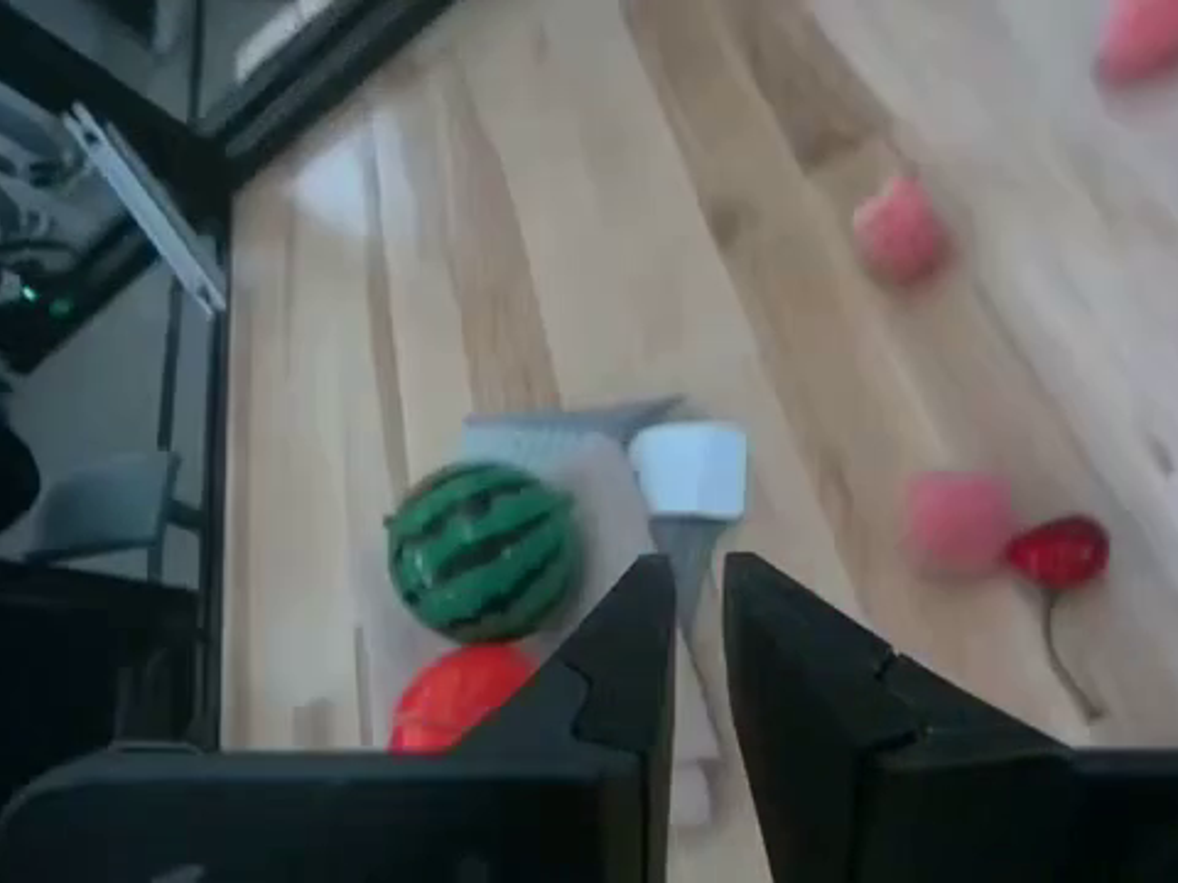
* **required jaw opening for the red cherry at (1056,553) (inches):** 0.9
* **true width of the green-striped ball (inches):** 2.4
* **the green-striped ball observed depth (inches):** 9.4
